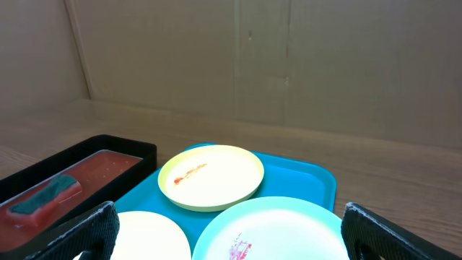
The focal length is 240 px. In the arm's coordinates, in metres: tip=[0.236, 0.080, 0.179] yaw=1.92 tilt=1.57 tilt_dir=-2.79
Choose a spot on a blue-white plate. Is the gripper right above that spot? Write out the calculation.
Blue-white plate: pixel (274, 231)
Spot straight below the gripper: below the image
Gap right in the image ≈ 0.052 m
Gap up in the image ≈ 0.148 m
Image right, in the arm's axes = (cos(yaw), sin(yaw)) = (cos(1.92), sin(1.92)) = (-0.342, 0.940)
Image up, in the arm's axes = (-sin(yaw), cos(yaw)) = (-0.940, -0.342)
Move = gap right × image right + gap up × image up = 0.052 × (-0.342, 0.940) + 0.148 × (-0.940, -0.342) = (-0.157, -0.002) m
New position = tip + move = (0.236, 0.080) + (-0.157, -0.002) = (0.079, 0.078) m
Length of the move = √((-0.157)² + (-0.002)²) = 0.157 m
Lined up (within 0.02 m)? 0.157 ≥ 0.02, so no
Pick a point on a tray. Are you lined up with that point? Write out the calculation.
Tray: pixel (303, 180)
Spot straight below the gripper: below the image
Gap right in the image ≈ 0.121 m
Gap up in the image ≈ 0.261 m
Image right, in the arm's axes = (cos(yaw), sin(yaw)) = (cos(1.92), sin(1.92)) = (-0.342, 0.940)
Image up, in the arm's axes = (-sin(yaw), cos(yaw)) = (-0.940, -0.342)
Move = gap right × image right + gap up × image up = 0.121 × (-0.342, 0.940) + 0.261 × (-0.940, -0.342) = (-0.287, 0.024) m
New position = tip + move = (0.236, 0.080) + (-0.287, 0.024) = (-0.051, 0.104) m
Length of the move = √((-0.287)² + 0.024²) = 0.288 m
Lined up (within 0.02 m)? 0.288 ≥ 0.02, so no
